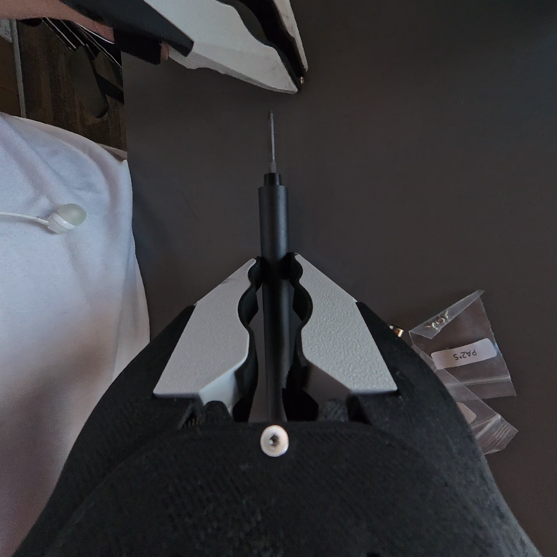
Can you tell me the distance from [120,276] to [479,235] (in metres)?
0.230

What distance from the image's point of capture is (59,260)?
0.483ft

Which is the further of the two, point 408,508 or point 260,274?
point 260,274

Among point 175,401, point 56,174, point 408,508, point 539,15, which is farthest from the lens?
point 56,174

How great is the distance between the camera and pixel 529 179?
11.8cm

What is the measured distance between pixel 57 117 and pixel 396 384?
98.34 inches

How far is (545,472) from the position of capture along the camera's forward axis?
123mm

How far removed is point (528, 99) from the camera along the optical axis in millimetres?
116

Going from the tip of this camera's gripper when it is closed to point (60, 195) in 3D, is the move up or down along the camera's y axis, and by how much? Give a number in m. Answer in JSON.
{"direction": "up", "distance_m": 0.039}

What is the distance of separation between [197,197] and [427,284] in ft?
0.531

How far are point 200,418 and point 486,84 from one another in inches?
7.73

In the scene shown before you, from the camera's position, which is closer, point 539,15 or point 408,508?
point 408,508

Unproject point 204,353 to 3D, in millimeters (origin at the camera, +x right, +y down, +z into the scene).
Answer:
(-24, 24, 75)

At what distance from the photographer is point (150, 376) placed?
0.222 ft

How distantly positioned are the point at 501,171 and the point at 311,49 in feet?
0.425

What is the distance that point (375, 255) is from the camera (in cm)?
14.1

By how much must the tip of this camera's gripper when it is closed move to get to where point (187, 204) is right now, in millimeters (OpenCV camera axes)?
(-66, -42, 21)

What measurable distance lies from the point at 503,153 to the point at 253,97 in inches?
5.82

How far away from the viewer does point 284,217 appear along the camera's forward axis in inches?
5.13

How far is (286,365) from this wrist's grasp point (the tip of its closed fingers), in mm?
67

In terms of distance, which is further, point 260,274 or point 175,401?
point 260,274

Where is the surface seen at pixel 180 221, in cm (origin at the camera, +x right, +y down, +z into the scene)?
(-7.4, -4.3, 17.6)

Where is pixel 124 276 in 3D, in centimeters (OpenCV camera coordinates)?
(-11.2, -0.2, 17.0)

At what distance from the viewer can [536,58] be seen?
0.374ft

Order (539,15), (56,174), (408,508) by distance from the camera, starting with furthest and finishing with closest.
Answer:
(56,174)
(539,15)
(408,508)

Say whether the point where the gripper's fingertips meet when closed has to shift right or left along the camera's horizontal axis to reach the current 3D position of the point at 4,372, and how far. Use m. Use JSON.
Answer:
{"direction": "left", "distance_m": 0.145}

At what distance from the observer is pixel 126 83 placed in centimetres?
18.1
